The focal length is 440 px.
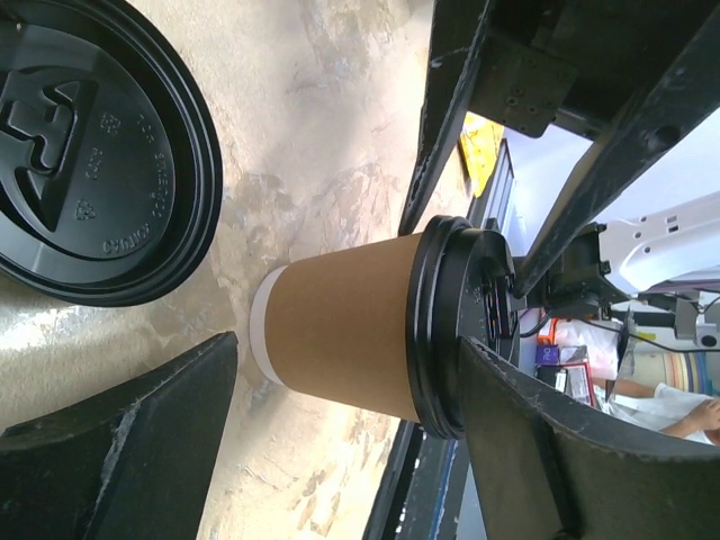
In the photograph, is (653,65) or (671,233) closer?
(653,65)

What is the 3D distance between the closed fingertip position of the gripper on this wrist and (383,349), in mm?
14

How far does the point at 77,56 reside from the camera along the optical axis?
13.3 centimetres

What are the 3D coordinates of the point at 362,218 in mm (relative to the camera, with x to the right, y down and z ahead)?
(-3, -37, 298)

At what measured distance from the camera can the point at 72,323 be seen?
0.134 meters

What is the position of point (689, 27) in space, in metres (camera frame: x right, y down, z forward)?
(0.104, -0.080, 0.141)

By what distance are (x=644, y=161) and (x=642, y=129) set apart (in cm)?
1.1

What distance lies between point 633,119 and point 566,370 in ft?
2.446

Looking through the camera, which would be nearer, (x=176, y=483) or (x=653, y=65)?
(x=176, y=483)

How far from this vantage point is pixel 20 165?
0.116 metres

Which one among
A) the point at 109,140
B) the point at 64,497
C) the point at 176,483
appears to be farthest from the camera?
the point at 109,140

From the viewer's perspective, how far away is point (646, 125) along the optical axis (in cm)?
14.7

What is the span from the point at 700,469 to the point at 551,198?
78.8 centimetres

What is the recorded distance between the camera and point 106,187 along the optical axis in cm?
13.9

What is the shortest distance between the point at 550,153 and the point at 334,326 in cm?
66.6

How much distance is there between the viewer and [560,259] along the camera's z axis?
1.558ft

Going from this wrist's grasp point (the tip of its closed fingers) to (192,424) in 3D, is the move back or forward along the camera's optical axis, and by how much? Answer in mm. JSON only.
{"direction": "back", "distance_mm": 39}

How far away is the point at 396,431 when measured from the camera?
0.330m

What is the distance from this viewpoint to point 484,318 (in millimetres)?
170

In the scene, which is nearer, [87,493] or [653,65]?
[87,493]

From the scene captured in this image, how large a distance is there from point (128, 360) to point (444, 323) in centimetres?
10.8

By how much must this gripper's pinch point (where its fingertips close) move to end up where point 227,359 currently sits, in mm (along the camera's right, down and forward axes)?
(-36, 3, -11)

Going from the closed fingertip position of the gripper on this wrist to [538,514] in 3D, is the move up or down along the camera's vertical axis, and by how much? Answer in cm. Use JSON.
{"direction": "down", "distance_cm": 1.9}

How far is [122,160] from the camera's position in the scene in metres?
0.145

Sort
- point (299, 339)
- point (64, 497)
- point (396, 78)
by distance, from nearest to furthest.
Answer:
point (64, 497), point (299, 339), point (396, 78)

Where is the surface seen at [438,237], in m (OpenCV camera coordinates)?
(0.025, -0.012, 0.153)
